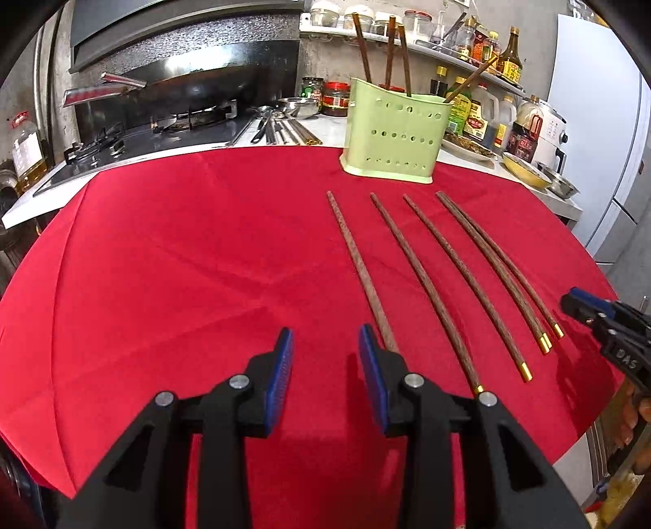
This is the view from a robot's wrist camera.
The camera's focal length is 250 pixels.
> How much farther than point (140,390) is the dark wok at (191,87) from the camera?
Estimated 9.7 inches.
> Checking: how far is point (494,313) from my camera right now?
Estimated at 6.9 inches.
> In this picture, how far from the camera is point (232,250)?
Around 8.0 inches.
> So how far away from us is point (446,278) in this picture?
Close to 8.0 inches.
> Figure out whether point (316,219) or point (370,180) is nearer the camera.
Point (316,219) is closest.
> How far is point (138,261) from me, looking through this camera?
7.3 inches from the camera.
